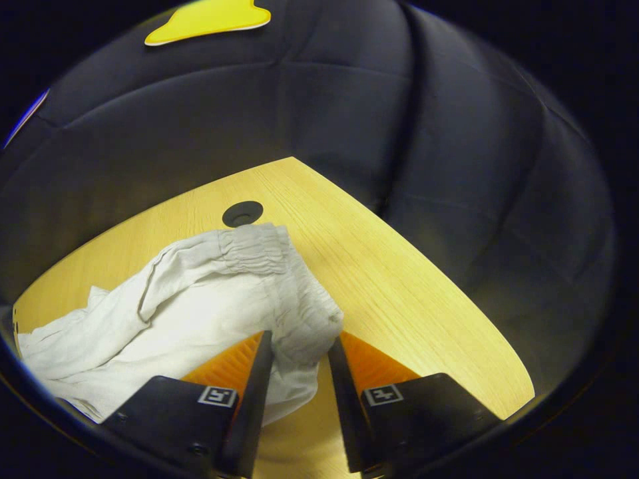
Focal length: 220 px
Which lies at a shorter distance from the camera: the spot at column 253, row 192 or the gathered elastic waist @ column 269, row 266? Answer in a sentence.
Pretty sure it's the gathered elastic waist @ column 269, row 266.

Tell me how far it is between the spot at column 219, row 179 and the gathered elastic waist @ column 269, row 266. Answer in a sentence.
It's about 262 mm.

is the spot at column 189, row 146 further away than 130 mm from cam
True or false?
true

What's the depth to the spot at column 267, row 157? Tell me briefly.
Somewhere near 355 mm.

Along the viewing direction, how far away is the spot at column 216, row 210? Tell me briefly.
About 271 mm.

